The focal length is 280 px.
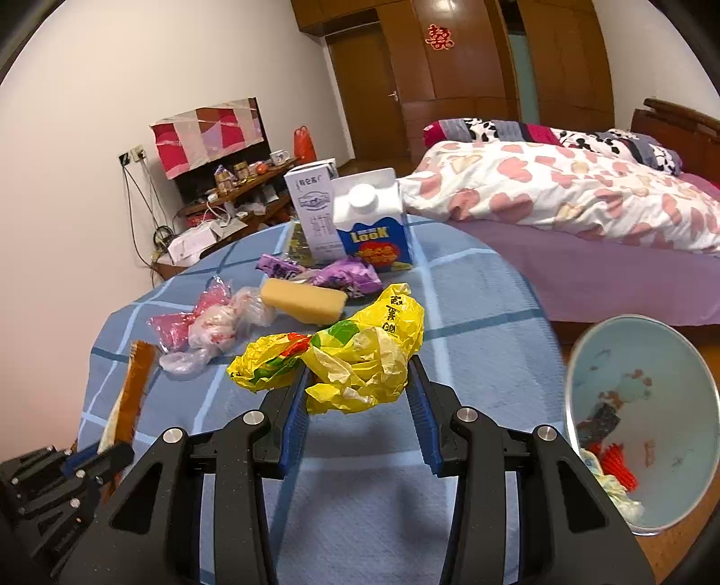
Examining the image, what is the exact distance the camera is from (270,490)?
0.485ft

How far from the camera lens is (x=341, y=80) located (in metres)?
3.045

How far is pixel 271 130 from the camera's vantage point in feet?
7.012

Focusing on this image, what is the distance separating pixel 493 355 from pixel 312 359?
0.150 meters

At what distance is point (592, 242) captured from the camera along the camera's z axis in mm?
535

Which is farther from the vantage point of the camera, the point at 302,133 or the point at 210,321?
the point at 302,133

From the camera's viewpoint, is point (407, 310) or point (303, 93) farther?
point (303, 93)

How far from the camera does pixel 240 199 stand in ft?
4.858

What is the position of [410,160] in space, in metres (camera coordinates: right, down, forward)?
(0.712, -1.757, 3.298)

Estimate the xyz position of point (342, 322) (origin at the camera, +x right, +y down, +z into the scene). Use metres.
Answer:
(-0.006, 0.012, 0.123)

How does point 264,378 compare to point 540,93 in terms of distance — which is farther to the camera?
point 540,93

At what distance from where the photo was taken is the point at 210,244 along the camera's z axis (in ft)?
3.707

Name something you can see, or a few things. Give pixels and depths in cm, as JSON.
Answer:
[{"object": "pale blue trash bin", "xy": [585, 360], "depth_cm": 20.3}, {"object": "crumpled yellow plastic bag", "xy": [360, 360], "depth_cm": 10.6}, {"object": "table", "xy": [472, 315], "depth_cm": 22.8}]

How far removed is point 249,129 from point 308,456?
6.989ft

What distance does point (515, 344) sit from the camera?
0.625 feet

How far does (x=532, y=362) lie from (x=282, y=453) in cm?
18.6

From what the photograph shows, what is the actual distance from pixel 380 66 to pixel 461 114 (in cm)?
132.1

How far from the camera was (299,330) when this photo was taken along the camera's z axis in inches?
10.85
